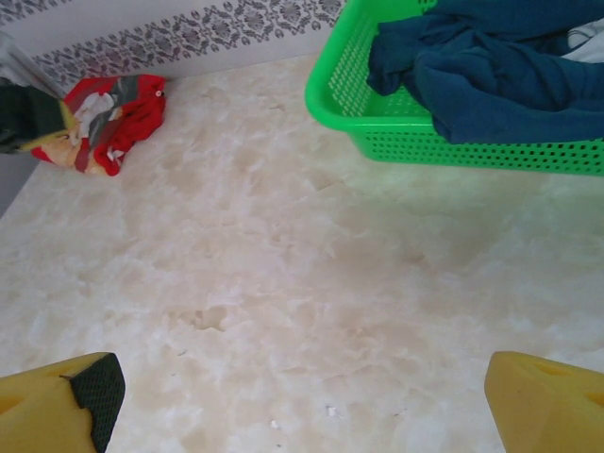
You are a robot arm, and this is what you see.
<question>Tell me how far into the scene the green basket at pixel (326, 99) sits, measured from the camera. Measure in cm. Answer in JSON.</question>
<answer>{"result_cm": 37.5}</answer>
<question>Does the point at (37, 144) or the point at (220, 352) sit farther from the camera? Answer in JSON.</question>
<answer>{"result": "point at (37, 144)"}</answer>
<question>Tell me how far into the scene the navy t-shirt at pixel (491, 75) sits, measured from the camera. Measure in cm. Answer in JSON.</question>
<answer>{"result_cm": 28.5}</answer>
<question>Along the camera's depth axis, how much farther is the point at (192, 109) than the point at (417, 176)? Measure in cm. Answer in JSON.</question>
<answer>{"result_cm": 22.1}</answer>
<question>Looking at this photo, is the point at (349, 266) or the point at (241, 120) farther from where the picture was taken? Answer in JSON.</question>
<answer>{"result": "point at (241, 120)"}</answer>
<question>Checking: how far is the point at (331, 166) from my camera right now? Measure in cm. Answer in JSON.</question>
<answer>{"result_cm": 43.9}</answer>
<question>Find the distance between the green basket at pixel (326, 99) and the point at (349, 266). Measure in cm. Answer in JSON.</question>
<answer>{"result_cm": 17.0}</answer>
